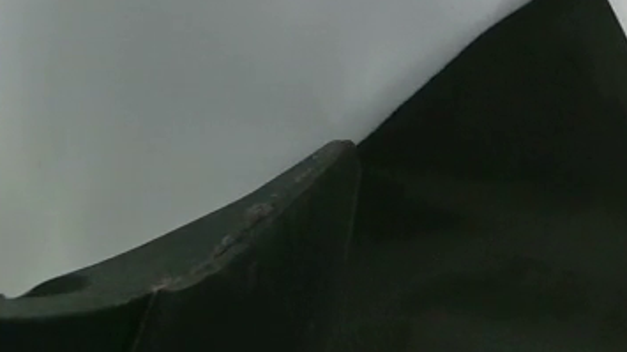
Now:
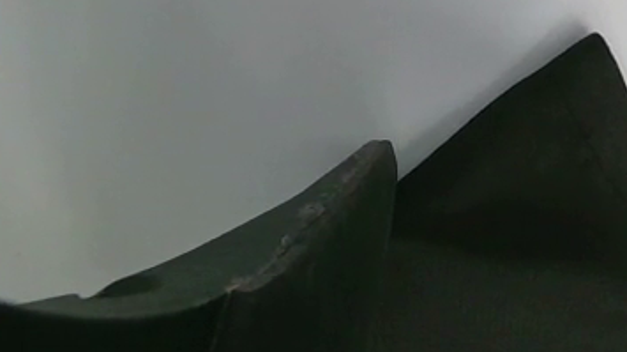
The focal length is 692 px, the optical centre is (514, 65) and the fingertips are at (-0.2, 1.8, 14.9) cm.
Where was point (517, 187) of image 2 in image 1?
[507, 121]
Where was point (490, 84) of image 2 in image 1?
[467, 26]
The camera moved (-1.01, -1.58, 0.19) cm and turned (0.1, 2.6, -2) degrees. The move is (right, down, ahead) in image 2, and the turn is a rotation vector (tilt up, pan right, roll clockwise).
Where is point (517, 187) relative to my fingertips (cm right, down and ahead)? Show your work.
In image 1: (507, 121)
Lens distortion: small
With the camera's turn undone = (507, 121) rotated by (-0.1, -2.6, 2) degrees = (474, 121)
Disparity in y = 121 - 187 = -66 px
Pixels from centre = 121 - 65 = 56 px
Depth = (focal length × move down - pixels from centre × move ahead) / disparity = (692 × (-1.58) - 56 × 0.19) / (-66) = (-1093.36 - 10.64) / (-66) = -1104 / (-66) = 16.7 cm
Right of the camera = (x - centre x) × depth / focal length = (517 - 514) × 16.7 / 692 = 0.1 cm
Down from the camera = (y - centre y) × depth / focal length = (187 - 65) × 16.7 / 692 = 2.9 cm
Offset = (right, down, depth) - fingertips = (0.1, 2.9, 16.7) - (-0.2, 1.8, 14.9) = (0.3, 1.1, 1.8) cm
Would closing now pinch that exact spot? no
